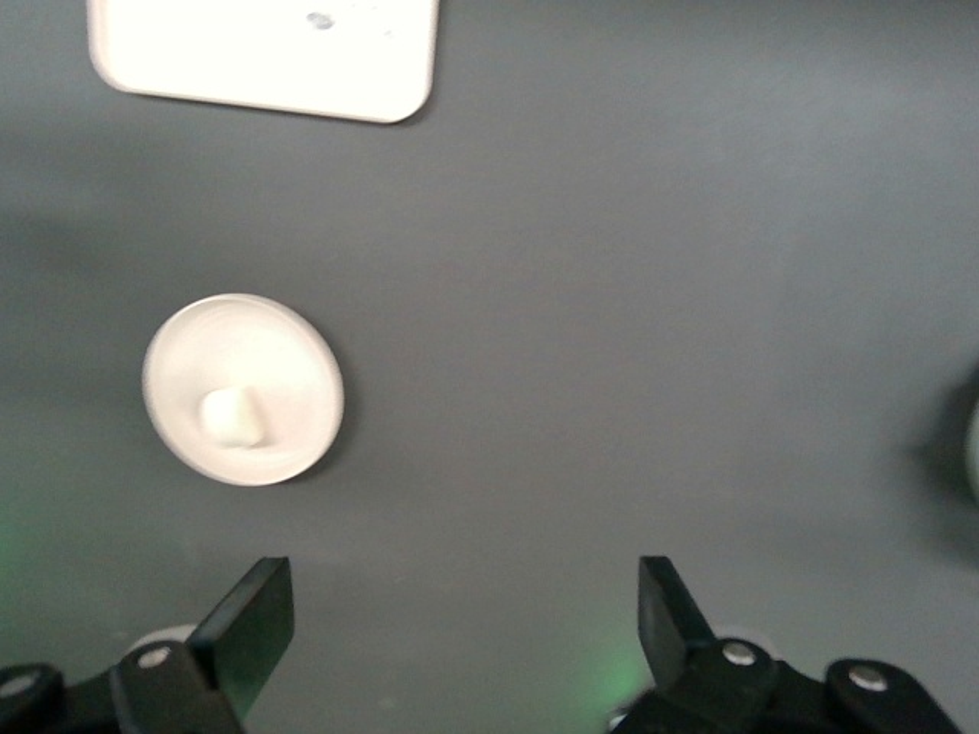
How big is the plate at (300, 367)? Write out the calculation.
Physical size ≈ 20.7 cm
Opposite edges: (143, 389), (343, 389)
Size in the image = 343 − 143 = 200 px
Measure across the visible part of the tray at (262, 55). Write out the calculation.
Physical size ≈ 31.7 cm
Opposite edges: (92, 61), (433, 61)
Size in the image = 433 − 92 = 341 px
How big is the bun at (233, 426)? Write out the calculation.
Physical size ≈ 6.0 cm
Opposite edges: (221, 391), (240, 447)
Size in the image = √((240 − 221)² + (447 − 391)²) = 59 px
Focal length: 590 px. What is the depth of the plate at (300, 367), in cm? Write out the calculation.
Depth = focal length × physical size ÷ size in the image = 590 × 20.7 ÷ 200 = 61.1 cm
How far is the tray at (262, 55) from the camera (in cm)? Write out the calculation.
Depth = focal length × physical size ÷ size in the image = 590 × 31.7 ÷ 341 = 54.8 cm
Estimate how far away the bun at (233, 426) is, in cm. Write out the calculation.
Depth = focal length × physical size ÷ size in the image = 590 × 6.0 ÷ 59 = 60.0 cm
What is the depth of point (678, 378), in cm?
59.2
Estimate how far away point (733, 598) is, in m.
0.65
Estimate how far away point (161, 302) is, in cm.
59.5
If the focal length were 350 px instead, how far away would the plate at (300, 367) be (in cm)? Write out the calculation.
Depth = focal length × physical size ÷ size in the image = 350 × 20.7 ÷ 200 = 36.2 cm
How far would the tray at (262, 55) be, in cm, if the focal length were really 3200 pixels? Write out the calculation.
Depth = focal length × physical size ÷ size in the image = 3200 × 31.7 ÷ 341 = 297.5 cm
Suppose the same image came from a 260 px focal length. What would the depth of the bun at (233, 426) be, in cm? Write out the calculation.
Depth = focal length × physical size ÷ size in the image = 260 × 6.0 ÷ 59 = 26.4 cm
